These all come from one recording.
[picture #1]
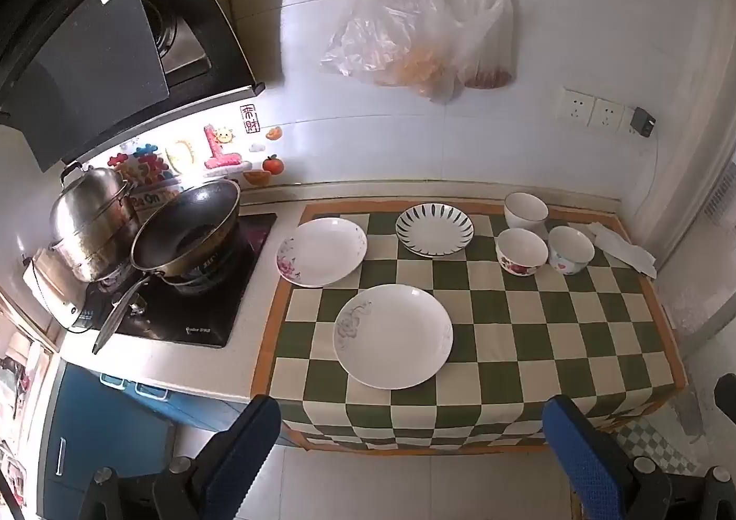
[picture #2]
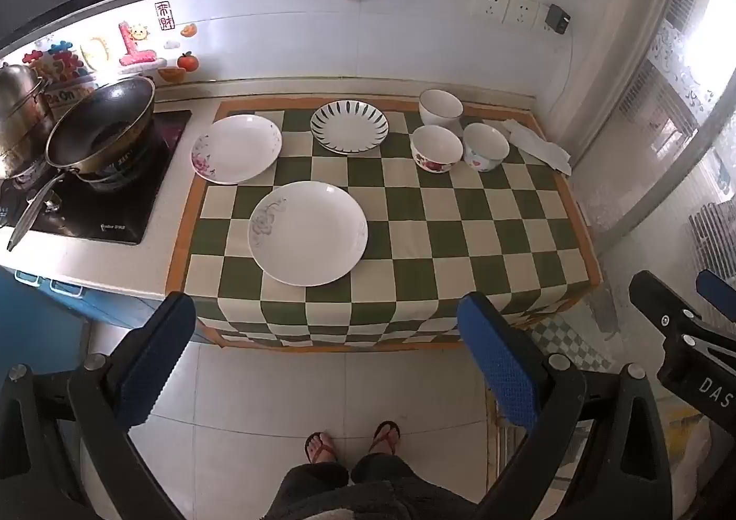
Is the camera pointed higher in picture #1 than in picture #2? yes
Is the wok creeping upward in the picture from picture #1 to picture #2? yes
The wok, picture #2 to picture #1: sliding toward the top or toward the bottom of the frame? toward the bottom
